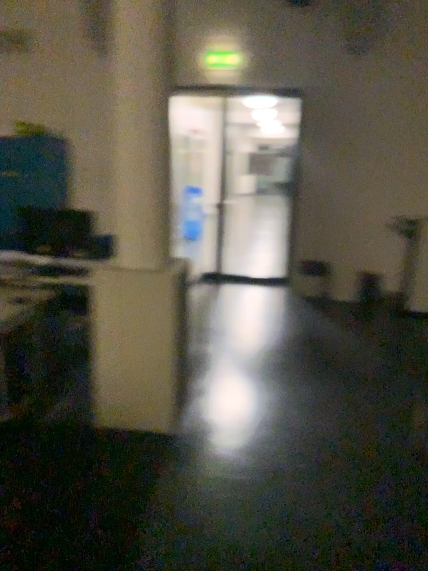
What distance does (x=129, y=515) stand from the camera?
2.14 m

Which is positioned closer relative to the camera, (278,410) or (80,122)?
(80,122)

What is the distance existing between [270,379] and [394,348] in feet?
4.31

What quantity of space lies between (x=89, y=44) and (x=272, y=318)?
124 inches

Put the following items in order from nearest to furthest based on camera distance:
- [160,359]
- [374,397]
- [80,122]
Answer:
[80,122], [160,359], [374,397]

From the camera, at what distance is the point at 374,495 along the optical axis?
2.32m

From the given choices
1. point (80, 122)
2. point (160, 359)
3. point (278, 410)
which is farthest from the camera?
point (278, 410)

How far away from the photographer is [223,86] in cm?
254

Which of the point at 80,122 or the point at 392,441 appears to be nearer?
the point at 80,122

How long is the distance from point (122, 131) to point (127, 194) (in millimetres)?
324

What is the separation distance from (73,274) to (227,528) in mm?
1952

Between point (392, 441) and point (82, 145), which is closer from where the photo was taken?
point (82, 145)

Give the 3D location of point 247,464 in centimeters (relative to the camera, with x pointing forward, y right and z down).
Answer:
(253, 18, 97)

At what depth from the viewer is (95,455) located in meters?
2.58

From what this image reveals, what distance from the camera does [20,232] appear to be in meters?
3.01

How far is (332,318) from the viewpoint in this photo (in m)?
4.91

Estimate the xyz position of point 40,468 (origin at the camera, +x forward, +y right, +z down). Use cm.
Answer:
(247, -89, 97)

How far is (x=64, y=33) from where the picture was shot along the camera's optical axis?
239cm

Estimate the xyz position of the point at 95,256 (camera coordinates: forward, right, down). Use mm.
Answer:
(2643, -641, -124)

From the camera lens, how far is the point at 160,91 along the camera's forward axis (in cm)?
251

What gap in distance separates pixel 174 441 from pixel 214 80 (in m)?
1.97

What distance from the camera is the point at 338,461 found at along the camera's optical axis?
8.46ft

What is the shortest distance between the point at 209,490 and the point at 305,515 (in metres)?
0.46
